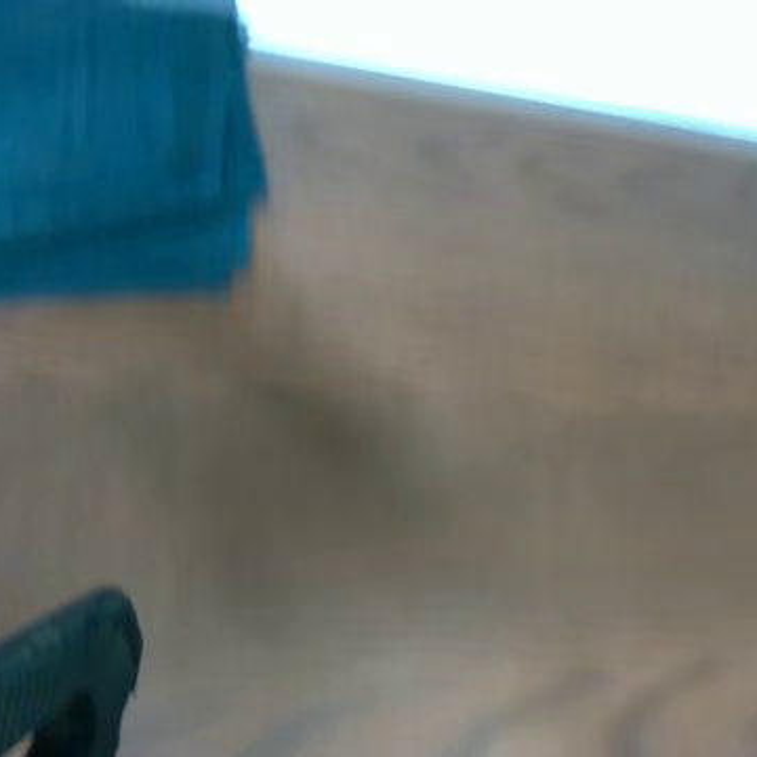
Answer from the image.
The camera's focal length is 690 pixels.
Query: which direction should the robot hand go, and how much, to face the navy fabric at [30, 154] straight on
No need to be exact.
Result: Relative to where the gripper currently aims, the navy fabric lies 27 cm to the left and 1 cm up.
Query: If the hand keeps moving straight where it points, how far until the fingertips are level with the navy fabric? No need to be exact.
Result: For the fingertips to be even with the navy fabric, the arm must advance 36 cm.
